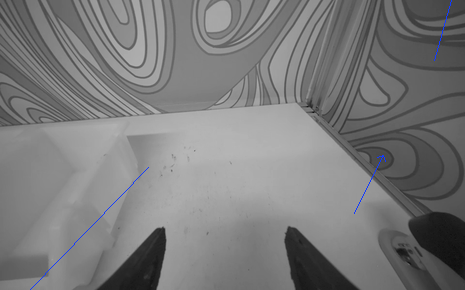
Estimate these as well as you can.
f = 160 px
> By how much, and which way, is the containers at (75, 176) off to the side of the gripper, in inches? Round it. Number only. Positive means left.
+9
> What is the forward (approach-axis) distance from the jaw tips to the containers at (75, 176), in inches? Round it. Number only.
6
